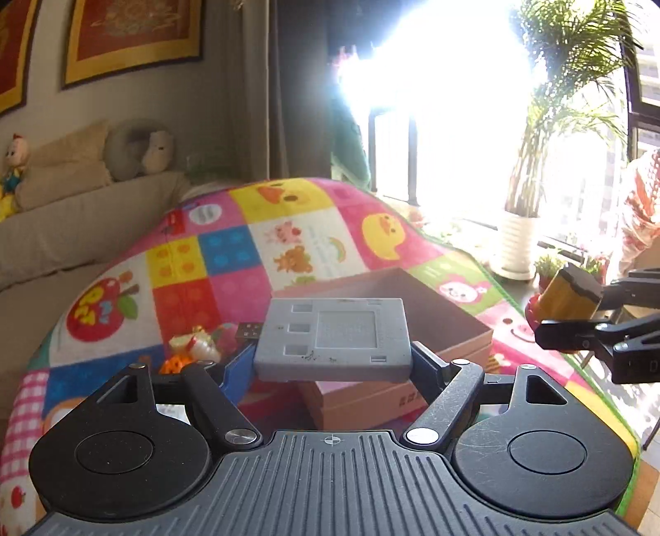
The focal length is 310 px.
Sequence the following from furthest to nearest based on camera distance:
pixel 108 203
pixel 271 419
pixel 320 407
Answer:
1. pixel 108 203
2. pixel 271 419
3. pixel 320 407

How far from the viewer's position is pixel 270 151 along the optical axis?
86.9cm

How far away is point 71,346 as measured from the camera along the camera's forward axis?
0.33 m

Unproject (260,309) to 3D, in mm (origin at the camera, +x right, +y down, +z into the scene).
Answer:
(-115, 60, 493)

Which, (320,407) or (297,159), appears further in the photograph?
(297,159)

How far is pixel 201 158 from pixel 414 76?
78.43 inches

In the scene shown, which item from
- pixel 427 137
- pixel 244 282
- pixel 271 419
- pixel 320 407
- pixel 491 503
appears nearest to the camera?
pixel 491 503

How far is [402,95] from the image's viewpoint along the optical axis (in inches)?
101.42

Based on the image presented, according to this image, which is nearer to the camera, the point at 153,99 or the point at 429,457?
the point at 429,457

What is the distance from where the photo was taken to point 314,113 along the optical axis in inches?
43.47

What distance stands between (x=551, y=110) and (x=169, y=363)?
6.356 feet

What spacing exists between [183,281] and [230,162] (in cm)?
89.5

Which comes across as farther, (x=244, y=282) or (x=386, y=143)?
(x=386, y=143)

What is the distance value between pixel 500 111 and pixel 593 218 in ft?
3.04

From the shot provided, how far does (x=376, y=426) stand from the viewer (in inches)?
10.69

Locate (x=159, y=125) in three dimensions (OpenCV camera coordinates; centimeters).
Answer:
(-74.2, -63.8, 107.6)

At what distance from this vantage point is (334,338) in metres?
0.14

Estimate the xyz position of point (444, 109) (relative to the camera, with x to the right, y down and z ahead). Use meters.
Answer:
(0.966, -1.392, 2.240)

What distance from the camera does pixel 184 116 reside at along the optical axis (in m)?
1.14

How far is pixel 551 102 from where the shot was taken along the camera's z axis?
1153mm

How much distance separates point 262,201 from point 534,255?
1718mm

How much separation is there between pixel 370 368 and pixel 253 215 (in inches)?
20.64

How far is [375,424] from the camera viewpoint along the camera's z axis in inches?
10.58
